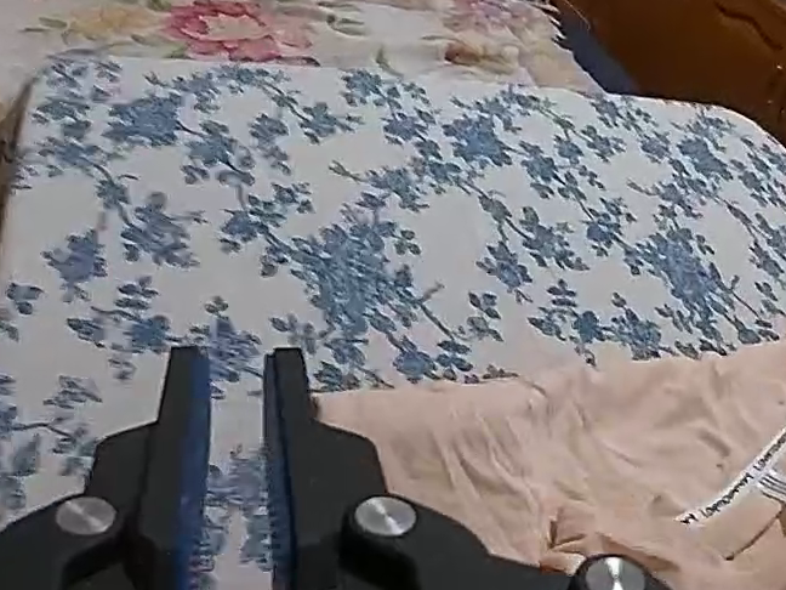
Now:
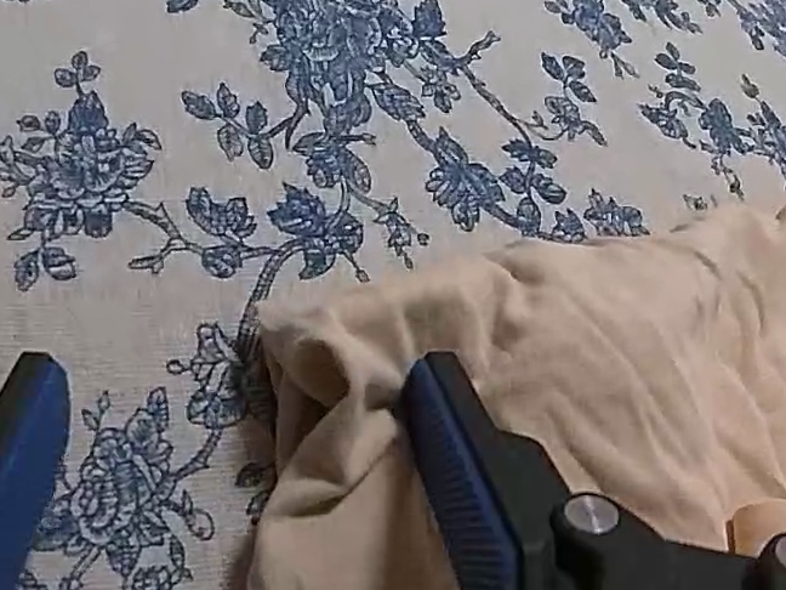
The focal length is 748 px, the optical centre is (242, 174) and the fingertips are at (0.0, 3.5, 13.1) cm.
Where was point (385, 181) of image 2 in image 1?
[372, 361]
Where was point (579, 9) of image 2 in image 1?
[499, 264]
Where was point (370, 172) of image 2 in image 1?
[365, 357]
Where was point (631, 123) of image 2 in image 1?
[521, 328]
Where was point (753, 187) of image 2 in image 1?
[604, 359]
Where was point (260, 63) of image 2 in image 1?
[309, 304]
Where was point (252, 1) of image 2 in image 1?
[305, 271]
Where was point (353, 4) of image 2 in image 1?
[361, 271]
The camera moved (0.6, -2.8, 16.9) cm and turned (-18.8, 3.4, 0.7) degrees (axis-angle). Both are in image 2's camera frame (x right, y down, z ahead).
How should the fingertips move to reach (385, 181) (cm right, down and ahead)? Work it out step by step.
In image 1: (372, 361)
Lens distortion: too large to triangulate
Estimated depth ~ 16.4 cm
Right of the camera = (x - centre x) * depth / focal length = (385 - 242) * 16.4 / 748 = 3.1 cm
Down from the camera = (y - centre y) * depth / focal length = (181 - 174) * 16.4 / 748 = 0.2 cm
From the fingertips = (right, down, depth) - fingertips = (3.1, 0.2, 16.4) - (0.0, 3.5, 13.1) = (3.1, -3.3, 3.3) cm
Between the fingers? no
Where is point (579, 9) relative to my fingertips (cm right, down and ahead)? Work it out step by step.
In image 1: (499, 264)
Lens distortion: too large to triangulate
Estimated depth ~ 22.3 cm
Right of the camera ~ 11.0 cm
Down from the camera ~ -5.4 cm
From the fingertips = (right, down, depth) - fingertips = (11.0, -5.4, 22.3) - (0.0, 3.5, 13.1) = (11.0, -8.9, 9.2) cm
Between the fingers? no
